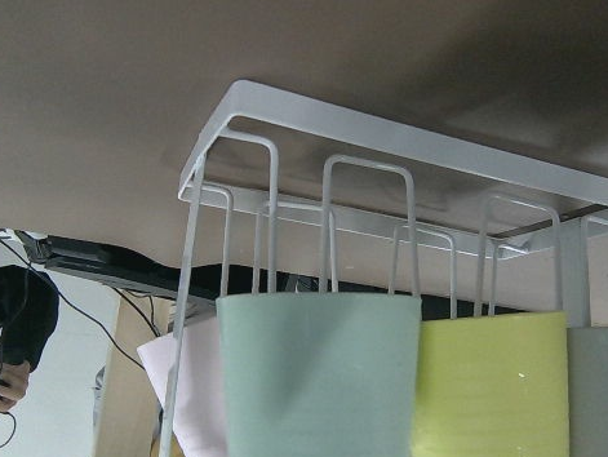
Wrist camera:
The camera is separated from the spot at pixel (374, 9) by 0.189 meters.
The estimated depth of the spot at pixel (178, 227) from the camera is 0.486 meters.
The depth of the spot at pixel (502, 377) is 0.227 meters.
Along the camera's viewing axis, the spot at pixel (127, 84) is 0.257 meters out.
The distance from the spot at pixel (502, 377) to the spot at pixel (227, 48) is 0.161 meters.
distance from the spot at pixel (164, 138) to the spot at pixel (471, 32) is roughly 0.171 meters
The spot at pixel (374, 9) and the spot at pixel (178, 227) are 0.328 meters apart.
